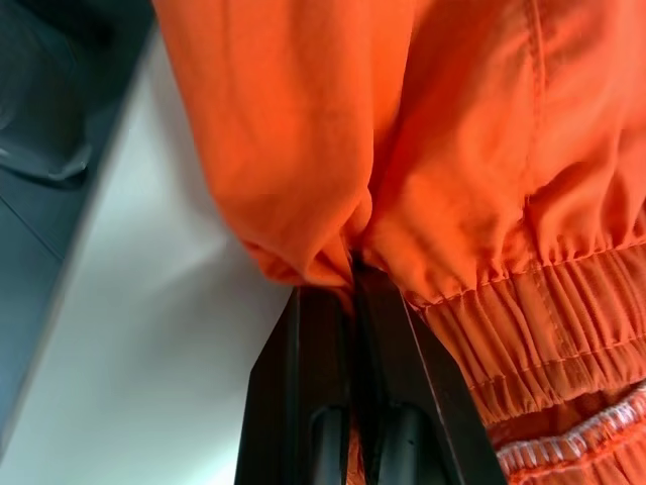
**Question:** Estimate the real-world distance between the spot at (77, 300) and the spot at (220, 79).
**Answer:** about 60 mm

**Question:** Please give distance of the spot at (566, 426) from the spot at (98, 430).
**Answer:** about 108 mm

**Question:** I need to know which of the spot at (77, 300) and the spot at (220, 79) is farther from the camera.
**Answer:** the spot at (77, 300)

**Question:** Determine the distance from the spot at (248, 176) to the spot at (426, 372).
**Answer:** about 44 mm

